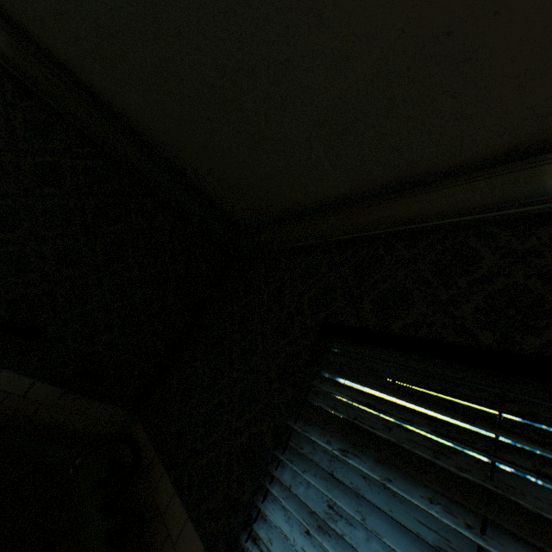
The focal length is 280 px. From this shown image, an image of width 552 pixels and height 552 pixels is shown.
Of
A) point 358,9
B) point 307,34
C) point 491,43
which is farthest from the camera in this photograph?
point 307,34

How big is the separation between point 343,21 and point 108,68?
1656 mm

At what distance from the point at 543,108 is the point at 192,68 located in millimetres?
1662

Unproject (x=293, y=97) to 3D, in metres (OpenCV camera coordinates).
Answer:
(0.09, -0.93, 1.44)

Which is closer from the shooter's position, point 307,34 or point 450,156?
point 307,34

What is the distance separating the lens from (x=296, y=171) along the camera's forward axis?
1.88m

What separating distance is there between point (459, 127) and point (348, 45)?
0.59 metres

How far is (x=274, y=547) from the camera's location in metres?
1.10

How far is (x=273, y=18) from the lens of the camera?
1.18 m

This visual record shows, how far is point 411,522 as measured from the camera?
0.88 meters

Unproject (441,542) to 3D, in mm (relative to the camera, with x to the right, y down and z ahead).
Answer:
(485, 781, 810)

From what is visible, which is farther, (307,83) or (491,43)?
(307,83)

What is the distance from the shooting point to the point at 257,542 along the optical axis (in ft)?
3.86

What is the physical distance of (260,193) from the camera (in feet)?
7.52

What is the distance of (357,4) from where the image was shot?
102cm

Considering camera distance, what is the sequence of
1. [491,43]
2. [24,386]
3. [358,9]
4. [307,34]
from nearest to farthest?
1. [491,43]
2. [358,9]
3. [307,34]
4. [24,386]

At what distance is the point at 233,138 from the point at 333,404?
5.74 ft

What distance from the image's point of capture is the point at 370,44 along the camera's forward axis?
43.4 inches

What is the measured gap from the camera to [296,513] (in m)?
1.12

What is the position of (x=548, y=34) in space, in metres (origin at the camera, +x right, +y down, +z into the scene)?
(0.87, -0.76, 0.88)

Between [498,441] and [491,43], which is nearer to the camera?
[498,441]

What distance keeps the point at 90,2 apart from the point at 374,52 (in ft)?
5.16

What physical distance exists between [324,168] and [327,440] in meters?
1.51
